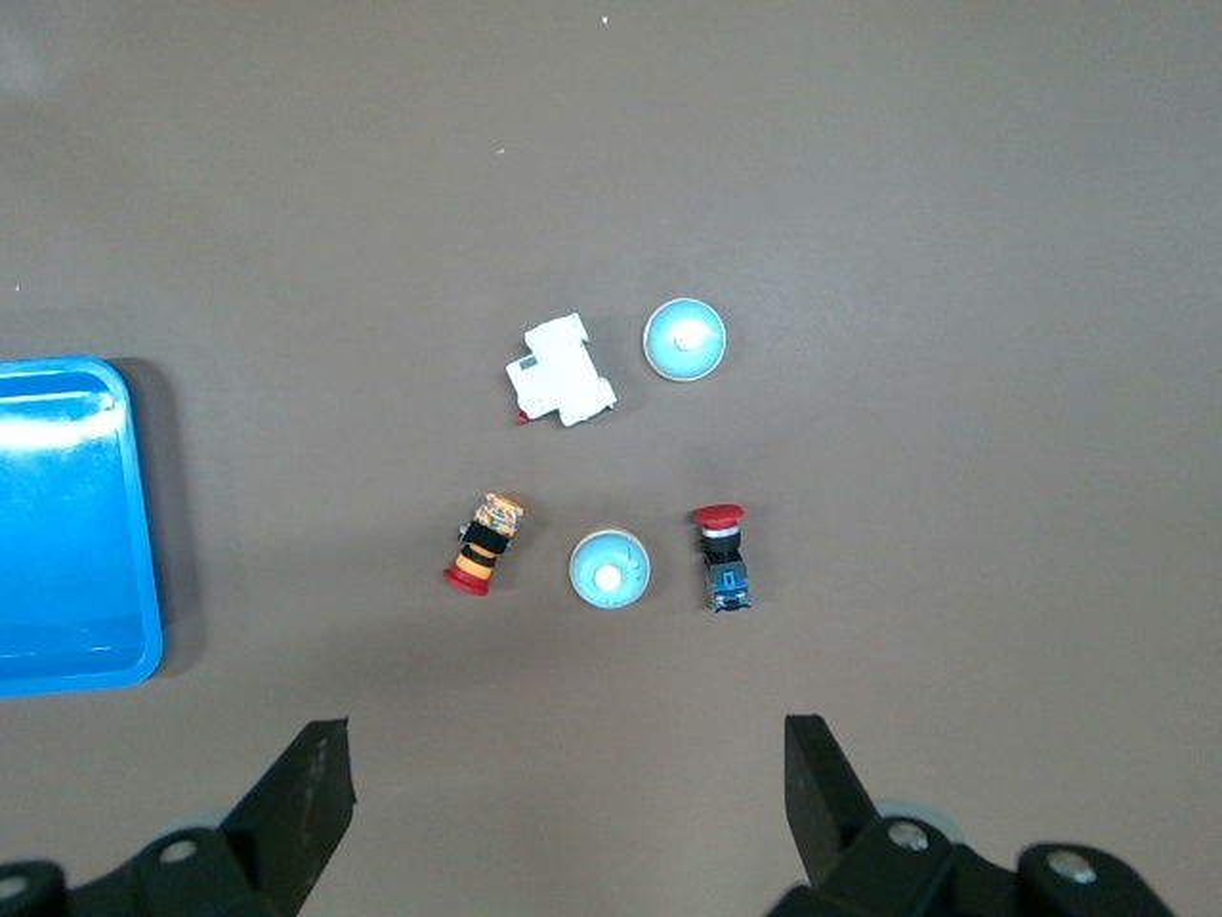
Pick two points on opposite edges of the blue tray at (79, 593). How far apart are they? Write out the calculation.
Actual span ≈ 26.2 cm
Edges: (81, 358), (81, 688)
Span in the image = 688 − 358 = 330 px
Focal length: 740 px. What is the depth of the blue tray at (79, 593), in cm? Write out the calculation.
Distance from the camera = focal length × actual span / span in the image = 740 × 26.2 / 330 = 58.8 cm
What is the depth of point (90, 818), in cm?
62.5
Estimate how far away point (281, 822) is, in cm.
11.9
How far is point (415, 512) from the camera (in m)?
0.600
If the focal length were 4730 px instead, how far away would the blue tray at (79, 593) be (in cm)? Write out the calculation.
Distance from the camera = focal length × actual span / span in the image = 4730 × 26.2 / 330 = 375.5 cm
